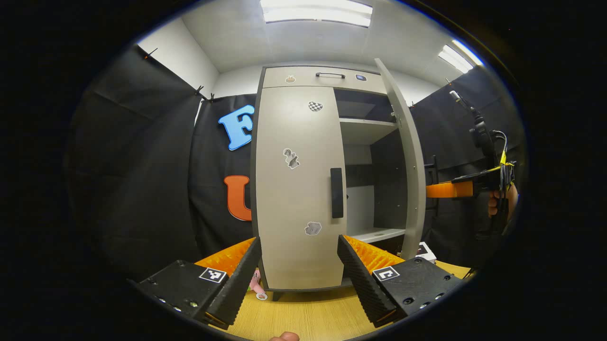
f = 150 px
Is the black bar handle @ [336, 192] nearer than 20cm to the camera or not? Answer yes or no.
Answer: no
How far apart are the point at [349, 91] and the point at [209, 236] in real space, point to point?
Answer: approx. 105.0cm
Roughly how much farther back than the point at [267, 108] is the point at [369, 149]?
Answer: approx. 27.3cm
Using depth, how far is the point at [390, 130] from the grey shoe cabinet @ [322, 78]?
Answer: approx. 33.0cm
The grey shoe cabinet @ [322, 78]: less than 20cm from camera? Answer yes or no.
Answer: no
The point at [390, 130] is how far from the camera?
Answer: approx. 47.8cm
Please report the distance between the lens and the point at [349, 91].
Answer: approx. 45.9cm
